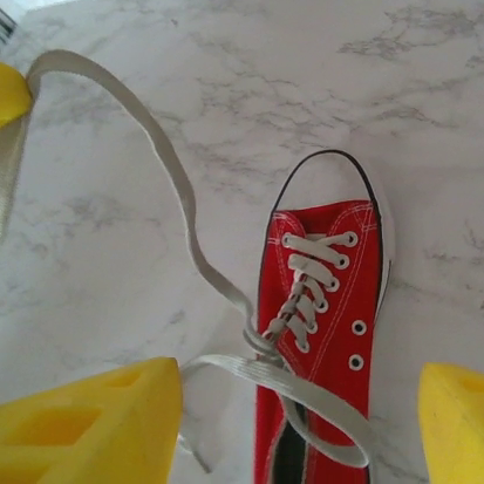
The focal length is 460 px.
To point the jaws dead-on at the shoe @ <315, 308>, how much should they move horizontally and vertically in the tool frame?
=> Right 0.8 centimetres and down 9.0 centimetres.
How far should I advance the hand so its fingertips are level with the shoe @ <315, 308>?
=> Around 14.4 centimetres.
